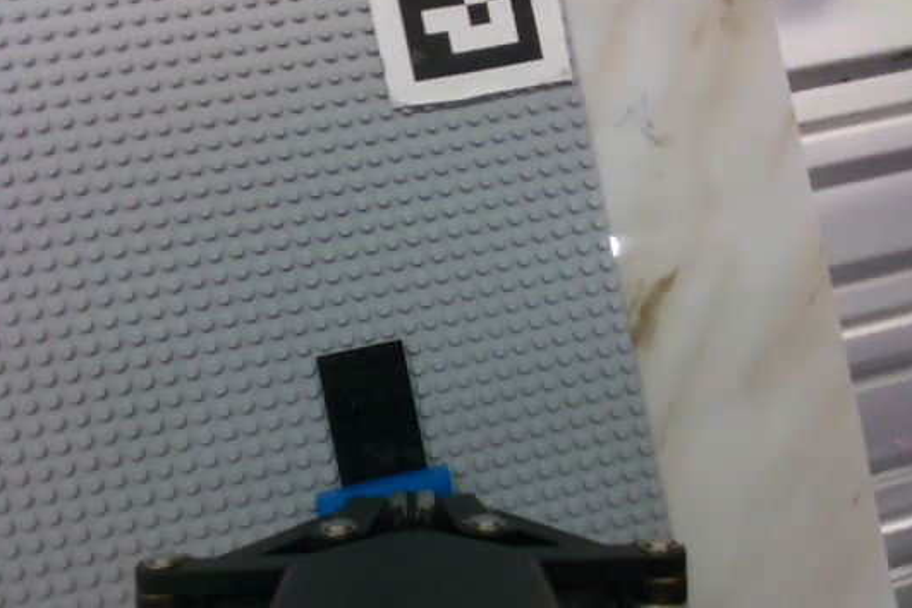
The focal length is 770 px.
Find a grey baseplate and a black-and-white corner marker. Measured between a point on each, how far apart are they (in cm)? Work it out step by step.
Grey baseplate: pixel (174, 220), depth ≈ 27.5 cm
Black-and-white corner marker: pixel (473, 42), depth ≈ 28.9 cm
Offset across the image ≈ 12.6 cm
Depth offset = 28.9 - 27.5 = 1.4 cm
Distance = sqrt(offset across the image^2 + depth offset^2) = sqrt(12.6^2 + 1.4^2) = 12.7 cm
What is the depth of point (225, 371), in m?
0.276
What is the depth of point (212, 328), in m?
0.276
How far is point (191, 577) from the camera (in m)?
0.124
